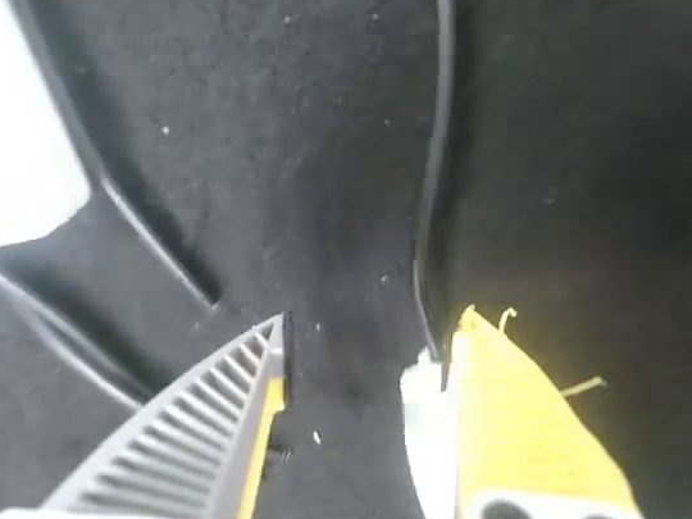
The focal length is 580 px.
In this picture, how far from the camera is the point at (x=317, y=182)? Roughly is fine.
around 0.13 metres
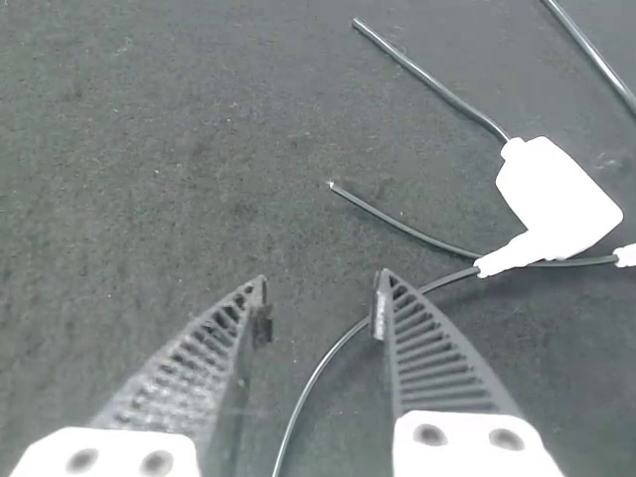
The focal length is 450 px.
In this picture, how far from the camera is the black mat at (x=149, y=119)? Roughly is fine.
around 0.25 metres
